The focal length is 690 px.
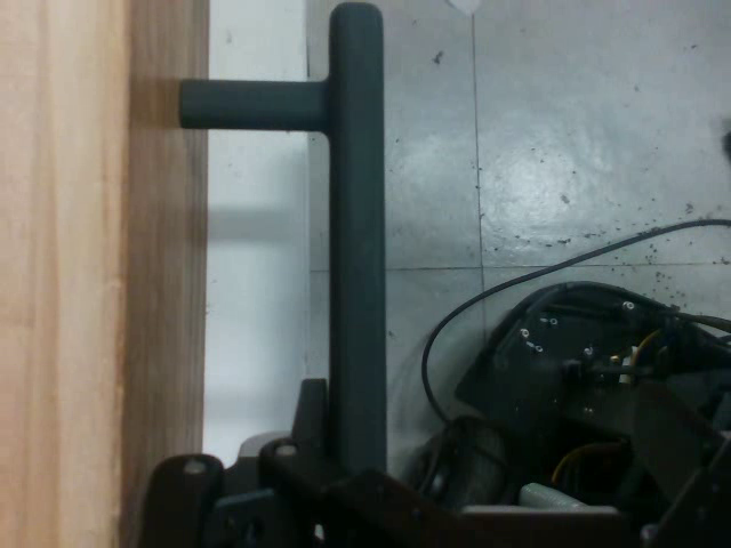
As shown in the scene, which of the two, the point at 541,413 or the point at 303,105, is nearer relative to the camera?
the point at 303,105

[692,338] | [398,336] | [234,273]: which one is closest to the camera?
[234,273]

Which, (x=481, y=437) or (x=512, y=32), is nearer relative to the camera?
(x=481, y=437)

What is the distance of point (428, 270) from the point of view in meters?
0.84

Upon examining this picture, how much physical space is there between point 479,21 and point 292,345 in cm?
73.2

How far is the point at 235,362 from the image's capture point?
25.5cm

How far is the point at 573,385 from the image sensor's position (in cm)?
68.6

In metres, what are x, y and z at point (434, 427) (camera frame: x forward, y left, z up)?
(0.820, -0.081, -0.183)

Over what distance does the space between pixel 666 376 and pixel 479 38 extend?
47.3 cm

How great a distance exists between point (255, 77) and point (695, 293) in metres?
0.76

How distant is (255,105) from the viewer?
15.3cm

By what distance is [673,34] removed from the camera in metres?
0.90

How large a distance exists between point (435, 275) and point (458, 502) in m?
0.29

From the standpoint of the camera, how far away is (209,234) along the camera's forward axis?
258mm

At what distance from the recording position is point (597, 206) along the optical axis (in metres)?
0.87

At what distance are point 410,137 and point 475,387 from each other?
0.34m

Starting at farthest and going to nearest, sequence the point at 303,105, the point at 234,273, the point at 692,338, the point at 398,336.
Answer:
the point at 398,336 > the point at 692,338 > the point at 234,273 > the point at 303,105

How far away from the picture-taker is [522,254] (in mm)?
853

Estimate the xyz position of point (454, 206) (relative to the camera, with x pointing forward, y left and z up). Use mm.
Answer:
(854, -109, 83)

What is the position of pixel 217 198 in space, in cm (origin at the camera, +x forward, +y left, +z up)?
(26.0, 5.6, 2.8)

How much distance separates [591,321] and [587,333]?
13 millimetres

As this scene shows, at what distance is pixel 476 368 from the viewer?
0.69 m
